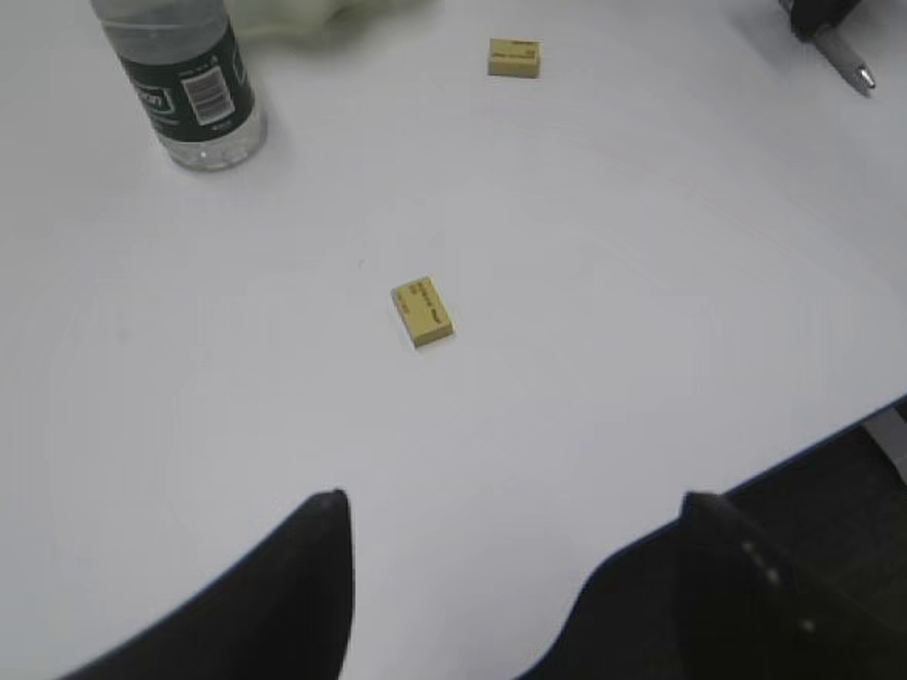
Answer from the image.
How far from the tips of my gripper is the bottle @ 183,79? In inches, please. About 13.7 in.
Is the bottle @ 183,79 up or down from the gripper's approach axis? Up.
